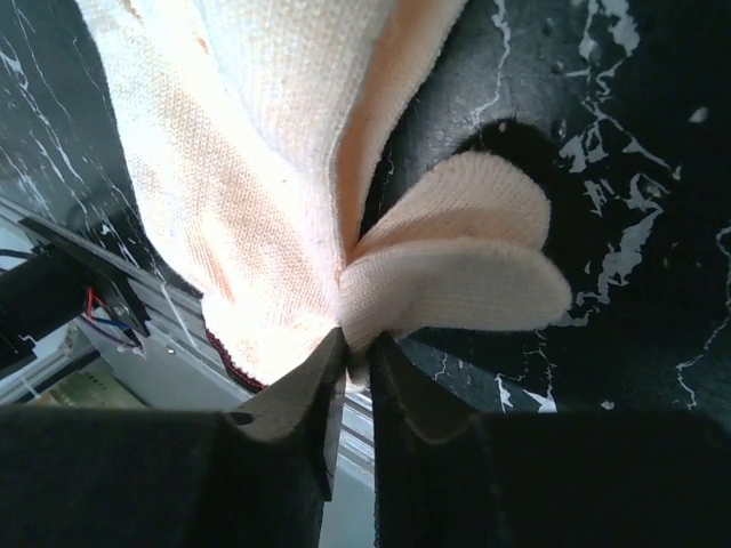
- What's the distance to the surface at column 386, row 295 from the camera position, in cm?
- 11.4 centimeters, roughly.
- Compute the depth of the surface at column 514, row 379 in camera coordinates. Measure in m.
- Approximately 0.131 meters.
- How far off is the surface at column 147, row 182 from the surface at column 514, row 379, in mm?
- I'd say 130 millimeters.
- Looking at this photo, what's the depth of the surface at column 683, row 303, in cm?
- Around 8.6 centimeters.
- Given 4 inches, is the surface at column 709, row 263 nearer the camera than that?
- Yep
